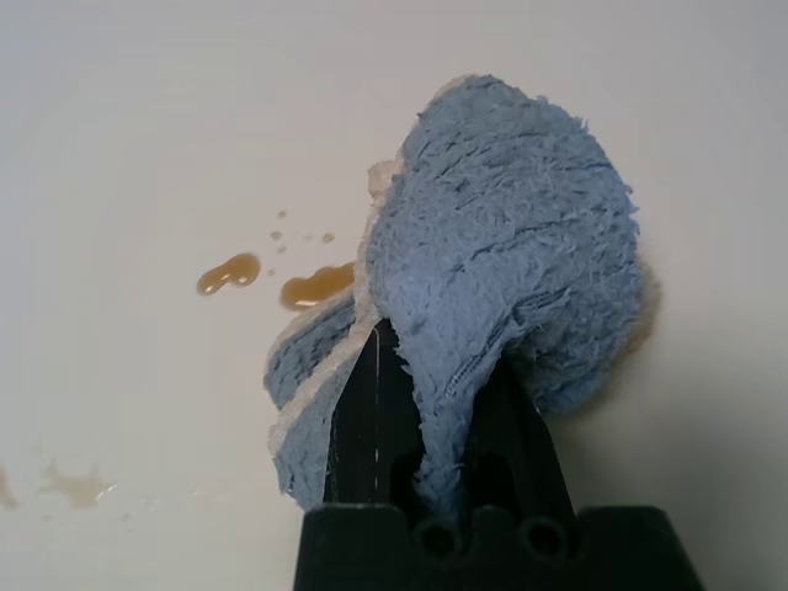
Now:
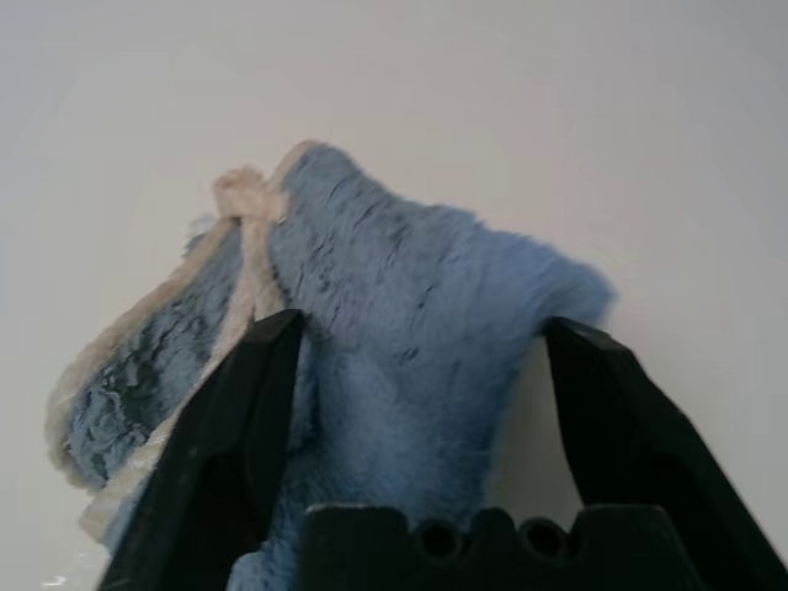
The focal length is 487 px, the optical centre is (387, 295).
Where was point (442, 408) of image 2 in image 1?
moved
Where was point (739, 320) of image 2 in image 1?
out of view
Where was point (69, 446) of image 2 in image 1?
moved
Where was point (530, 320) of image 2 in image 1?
moved
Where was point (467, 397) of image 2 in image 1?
moved
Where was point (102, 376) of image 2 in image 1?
moved
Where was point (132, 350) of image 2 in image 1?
moved
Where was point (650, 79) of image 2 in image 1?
out of view
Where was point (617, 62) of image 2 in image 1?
out of view
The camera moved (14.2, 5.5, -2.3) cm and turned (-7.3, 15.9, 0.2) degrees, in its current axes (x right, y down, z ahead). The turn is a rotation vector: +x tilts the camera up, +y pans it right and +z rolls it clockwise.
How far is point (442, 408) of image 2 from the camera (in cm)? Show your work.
In image 1: it moved, so can't triangulate
Estimated depth ≈ 11.6 cm
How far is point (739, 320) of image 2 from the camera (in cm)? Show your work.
In image 1: out of view, so can't triangulate
Estimated depth ≈ 14.4 cm
